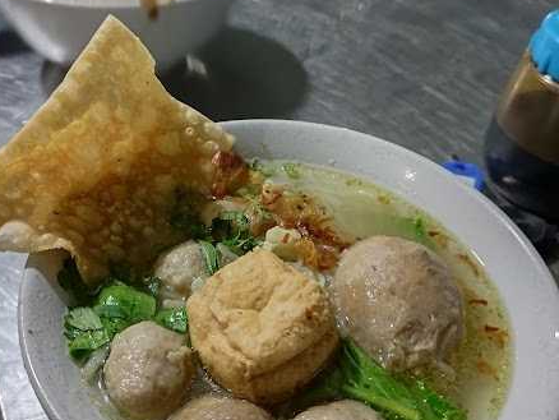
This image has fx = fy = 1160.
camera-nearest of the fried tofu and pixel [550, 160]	The fried tofu
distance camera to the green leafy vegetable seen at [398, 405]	40.7 cm
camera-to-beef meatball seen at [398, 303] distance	42.1 cm
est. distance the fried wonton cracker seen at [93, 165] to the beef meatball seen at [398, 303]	12.8 cm
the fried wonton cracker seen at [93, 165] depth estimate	45.1 cm
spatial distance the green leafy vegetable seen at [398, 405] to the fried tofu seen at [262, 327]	5.5 cm
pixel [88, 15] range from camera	57.3 cm
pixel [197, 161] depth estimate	47.8 cm
